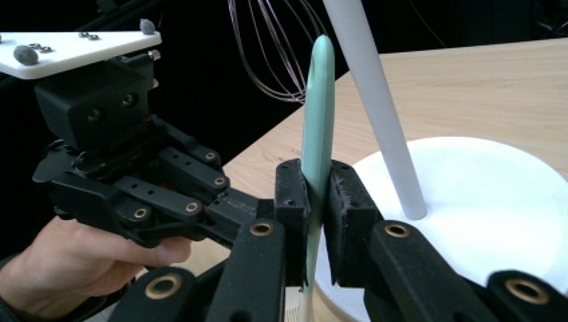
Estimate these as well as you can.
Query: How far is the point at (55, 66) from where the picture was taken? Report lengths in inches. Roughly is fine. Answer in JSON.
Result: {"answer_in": 5}
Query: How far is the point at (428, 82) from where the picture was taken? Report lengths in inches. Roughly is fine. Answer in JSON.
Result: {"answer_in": 17}
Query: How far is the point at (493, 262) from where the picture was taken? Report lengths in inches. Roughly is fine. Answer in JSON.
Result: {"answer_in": 7}
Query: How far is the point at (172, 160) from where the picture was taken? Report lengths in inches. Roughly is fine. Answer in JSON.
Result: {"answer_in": 7}
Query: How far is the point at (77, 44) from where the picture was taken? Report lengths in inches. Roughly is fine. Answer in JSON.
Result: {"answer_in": 6}
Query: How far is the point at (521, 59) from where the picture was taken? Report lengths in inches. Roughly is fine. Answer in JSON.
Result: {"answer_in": 14}
